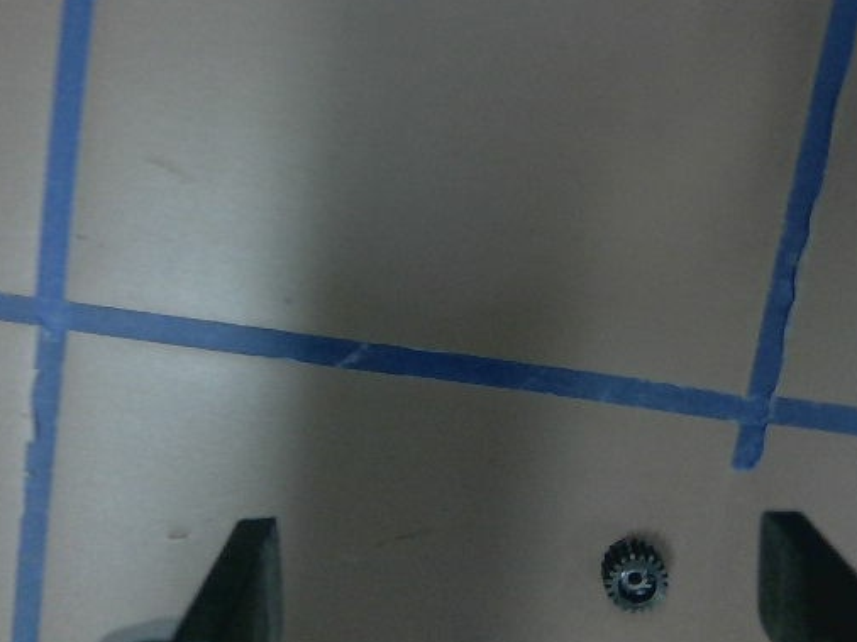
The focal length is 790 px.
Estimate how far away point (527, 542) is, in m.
0.277
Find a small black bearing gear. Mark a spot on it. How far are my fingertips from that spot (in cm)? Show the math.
Where the fingertips would meet: pixel (514, 532), depth ≈ 16.0 cm
Small black bearing gear: pixel (635, 573), depth ≈ 27.4 cm
Forward = object depth - fingertip depth = 27.4 - 16.0 = 11.4 cm
Right of the fingertips ≈ 5.1 cm
Down from the fingertips ≈ 5.5 cm
Straight-line distance = sqrt(forward^2 + right^2 + down^2) = sqrt(11.4^2 + 5.1^2 + 5.5^2) = 13.6 cm
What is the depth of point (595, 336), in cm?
26.7
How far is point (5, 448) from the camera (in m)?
0.274
